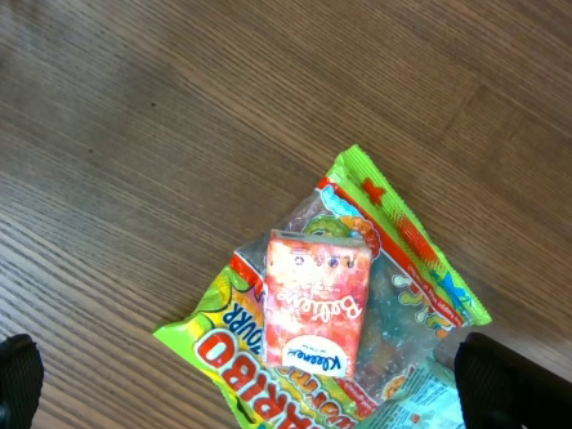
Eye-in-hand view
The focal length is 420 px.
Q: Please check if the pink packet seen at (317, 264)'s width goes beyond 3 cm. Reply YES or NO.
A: YES
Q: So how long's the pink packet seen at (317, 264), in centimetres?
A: ~7.2 cm
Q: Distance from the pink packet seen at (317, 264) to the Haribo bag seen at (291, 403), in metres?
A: ~0.098 m
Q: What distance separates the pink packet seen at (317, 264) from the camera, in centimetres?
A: ~20.7 cm
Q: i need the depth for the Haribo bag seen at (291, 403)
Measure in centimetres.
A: ~24.9 cm
